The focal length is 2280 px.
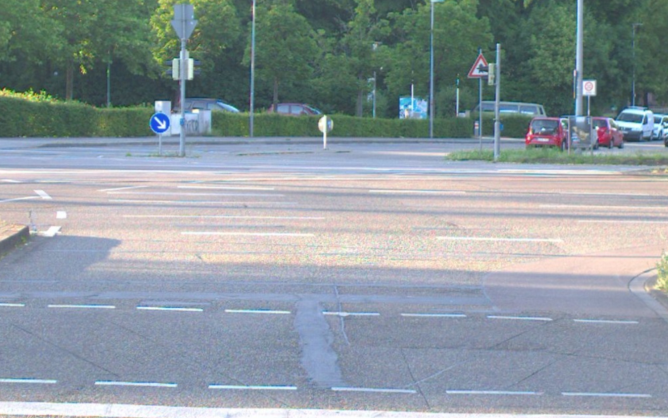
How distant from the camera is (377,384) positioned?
13.3m

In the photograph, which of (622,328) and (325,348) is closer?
(325,348)

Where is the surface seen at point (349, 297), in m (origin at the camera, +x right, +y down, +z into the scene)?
(0.13, 0.71, 18.66)

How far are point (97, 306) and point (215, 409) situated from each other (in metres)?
5.44

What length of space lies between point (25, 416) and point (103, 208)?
1860cm

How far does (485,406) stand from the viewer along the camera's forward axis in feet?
41.0

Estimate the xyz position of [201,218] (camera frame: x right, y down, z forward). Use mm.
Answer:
(-1674, 115, 28916)

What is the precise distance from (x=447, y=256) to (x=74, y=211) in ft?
24.9

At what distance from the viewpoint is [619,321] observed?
1782 centimetres

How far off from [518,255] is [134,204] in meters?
8.37

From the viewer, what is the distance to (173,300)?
18.2 meters

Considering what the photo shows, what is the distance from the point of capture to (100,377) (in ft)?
43.5

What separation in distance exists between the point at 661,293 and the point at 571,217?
999 centimetres

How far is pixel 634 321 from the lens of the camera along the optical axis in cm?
1787

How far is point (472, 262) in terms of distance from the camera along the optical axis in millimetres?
23230

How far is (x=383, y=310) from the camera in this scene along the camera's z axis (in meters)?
18.0

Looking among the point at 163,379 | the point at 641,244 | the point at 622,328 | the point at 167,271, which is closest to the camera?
the point at 163,379

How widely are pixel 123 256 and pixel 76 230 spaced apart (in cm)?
404

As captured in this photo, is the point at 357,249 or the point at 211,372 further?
the point at 357,249

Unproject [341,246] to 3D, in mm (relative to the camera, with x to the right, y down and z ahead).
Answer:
(77, 408, 24839)

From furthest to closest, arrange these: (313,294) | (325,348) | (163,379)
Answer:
(313,294)
(325,348)
(163,379)

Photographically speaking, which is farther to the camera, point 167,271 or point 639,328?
point 167,271

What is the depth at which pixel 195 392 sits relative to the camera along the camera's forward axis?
12694mm
